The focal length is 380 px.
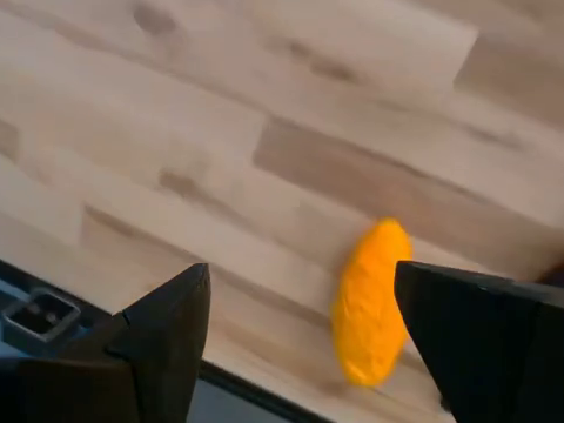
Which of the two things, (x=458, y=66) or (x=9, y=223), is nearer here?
(x=458, y=66)

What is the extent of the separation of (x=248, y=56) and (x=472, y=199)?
17.7cm

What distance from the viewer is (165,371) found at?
7.0 cm

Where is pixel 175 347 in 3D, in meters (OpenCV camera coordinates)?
(-0.021, 0.027, 0.076)

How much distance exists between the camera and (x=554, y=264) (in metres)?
0.259

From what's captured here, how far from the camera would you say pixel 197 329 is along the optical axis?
91mm

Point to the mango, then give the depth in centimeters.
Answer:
[370, 302], 23.5 centimeters

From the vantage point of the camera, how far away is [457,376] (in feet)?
0.263

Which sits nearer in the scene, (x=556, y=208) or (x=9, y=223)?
(x=556, y=208)

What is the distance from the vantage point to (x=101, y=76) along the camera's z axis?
0.280 m

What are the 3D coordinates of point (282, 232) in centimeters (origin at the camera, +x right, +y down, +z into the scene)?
(0.0, 1.6, 28.9)

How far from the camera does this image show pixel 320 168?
27.0 centimetres

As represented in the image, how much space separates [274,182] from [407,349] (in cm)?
16.5

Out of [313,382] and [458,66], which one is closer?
[458,66]

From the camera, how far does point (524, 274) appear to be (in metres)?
0.265

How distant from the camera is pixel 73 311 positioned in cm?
32.8

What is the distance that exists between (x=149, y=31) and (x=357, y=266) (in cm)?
21.4

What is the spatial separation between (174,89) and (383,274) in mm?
191
